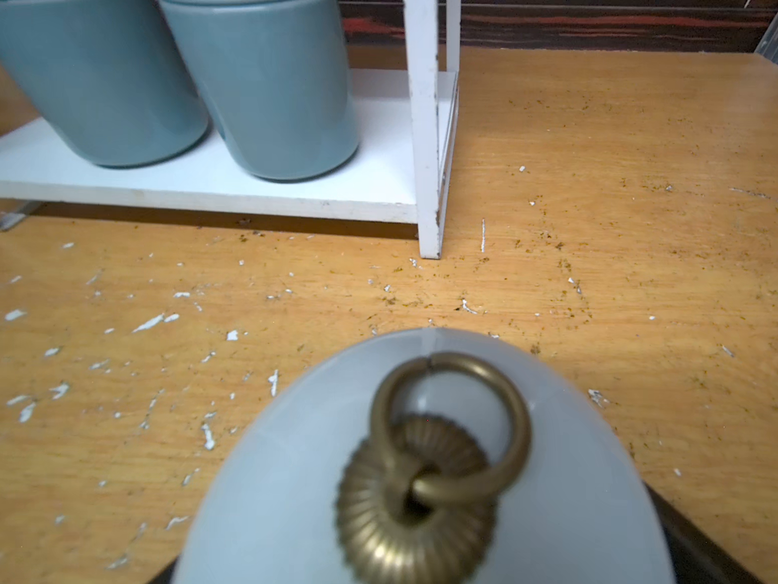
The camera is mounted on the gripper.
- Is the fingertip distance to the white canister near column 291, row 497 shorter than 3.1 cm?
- nope
